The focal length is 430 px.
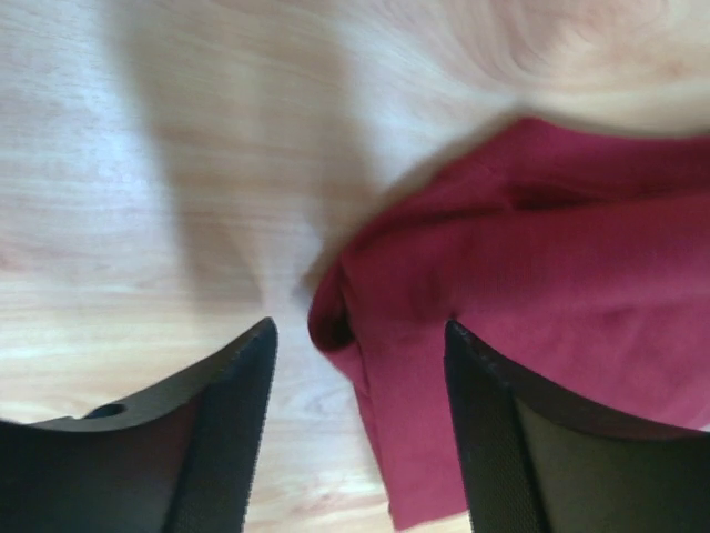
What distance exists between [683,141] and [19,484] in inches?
7.94

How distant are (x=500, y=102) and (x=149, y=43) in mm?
98

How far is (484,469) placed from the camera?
9.9 cm

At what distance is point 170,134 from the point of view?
0.374ft

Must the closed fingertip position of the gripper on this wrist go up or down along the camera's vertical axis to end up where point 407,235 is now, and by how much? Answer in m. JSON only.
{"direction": "up", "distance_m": 0.031}

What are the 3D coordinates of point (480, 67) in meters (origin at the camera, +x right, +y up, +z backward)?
(0.034, 0.058, -0.124)

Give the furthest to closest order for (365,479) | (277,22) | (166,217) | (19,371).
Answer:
(365,479) > (19,371) > (166,217) > (277,22)

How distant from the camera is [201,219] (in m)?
0.131

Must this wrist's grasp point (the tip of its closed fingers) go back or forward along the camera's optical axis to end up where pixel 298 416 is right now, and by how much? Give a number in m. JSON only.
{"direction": "forward", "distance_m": 0.055}

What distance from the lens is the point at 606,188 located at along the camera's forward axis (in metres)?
0.149

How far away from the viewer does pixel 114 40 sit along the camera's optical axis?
98mm

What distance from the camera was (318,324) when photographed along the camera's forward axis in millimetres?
150

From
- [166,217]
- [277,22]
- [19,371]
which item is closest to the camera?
[277,22]

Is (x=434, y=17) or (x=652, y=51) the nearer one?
(x=434, y=17)

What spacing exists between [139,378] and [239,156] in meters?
0.098

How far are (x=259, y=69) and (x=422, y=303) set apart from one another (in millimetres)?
83

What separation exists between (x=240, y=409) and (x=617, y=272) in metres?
0.124

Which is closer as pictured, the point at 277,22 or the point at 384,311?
the point at 277,22

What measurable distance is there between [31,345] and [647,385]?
250 millimetres

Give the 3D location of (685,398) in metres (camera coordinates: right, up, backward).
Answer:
(0.157, -0.062, -0.208)

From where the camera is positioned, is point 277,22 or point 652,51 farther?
point 652,51

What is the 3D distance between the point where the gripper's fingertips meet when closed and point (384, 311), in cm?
1.4

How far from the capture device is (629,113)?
14.6 centimetres

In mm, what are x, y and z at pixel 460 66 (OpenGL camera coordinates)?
(28, 58, -122)

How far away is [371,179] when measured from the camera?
137 millimetres

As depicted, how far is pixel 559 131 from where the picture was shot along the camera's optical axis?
0.138m

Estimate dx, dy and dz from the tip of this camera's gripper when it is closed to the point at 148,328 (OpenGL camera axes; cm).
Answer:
(-7.4, 0.0, -0.1)
